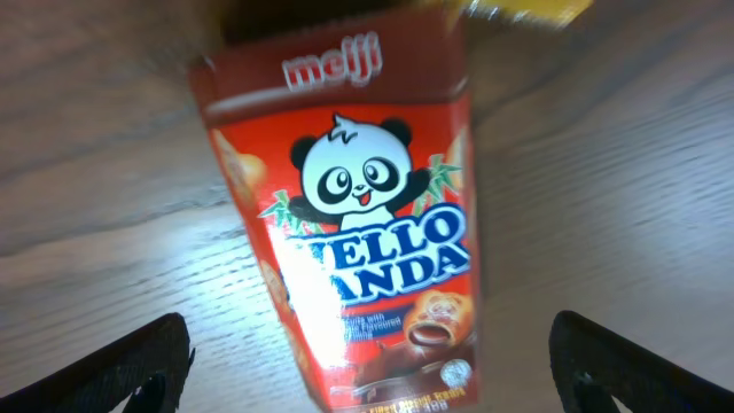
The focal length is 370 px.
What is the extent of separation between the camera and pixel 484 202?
156mm

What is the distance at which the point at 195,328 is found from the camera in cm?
16.3

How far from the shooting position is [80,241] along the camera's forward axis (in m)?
0.14

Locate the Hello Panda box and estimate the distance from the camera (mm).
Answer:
(367, 231), 108 mm

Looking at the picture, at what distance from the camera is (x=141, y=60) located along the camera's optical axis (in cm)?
11.9

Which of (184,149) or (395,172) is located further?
(184,149)

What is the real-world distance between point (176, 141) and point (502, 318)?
165mm

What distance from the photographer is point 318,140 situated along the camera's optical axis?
0.10 metres

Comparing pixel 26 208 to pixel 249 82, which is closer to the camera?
pixel 249 82

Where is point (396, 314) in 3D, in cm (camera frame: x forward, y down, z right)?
(12.2, 3.6, 1.1)

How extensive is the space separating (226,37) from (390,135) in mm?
66

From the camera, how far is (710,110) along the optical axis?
15.2cm

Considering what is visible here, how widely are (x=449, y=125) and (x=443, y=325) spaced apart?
68mm

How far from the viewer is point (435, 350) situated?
0.13m

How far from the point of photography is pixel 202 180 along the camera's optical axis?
137 mm

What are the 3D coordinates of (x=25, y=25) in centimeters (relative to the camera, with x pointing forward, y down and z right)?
(11.1, -5.4, -10.2)

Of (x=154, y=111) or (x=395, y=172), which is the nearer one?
(x=395, y=172)
